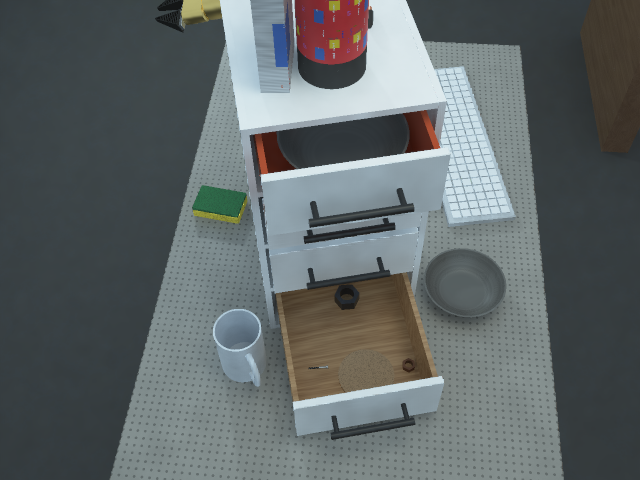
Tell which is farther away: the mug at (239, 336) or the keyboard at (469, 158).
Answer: The keyboard
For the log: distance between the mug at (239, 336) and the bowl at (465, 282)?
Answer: 42 cm
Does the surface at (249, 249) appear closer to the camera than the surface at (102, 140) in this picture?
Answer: Yep
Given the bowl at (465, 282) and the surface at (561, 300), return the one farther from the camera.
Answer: The surface at (561, 300)
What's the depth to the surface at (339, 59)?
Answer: 87 cm
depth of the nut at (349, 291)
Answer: 128 cm
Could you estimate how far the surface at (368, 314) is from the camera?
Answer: 126 cm
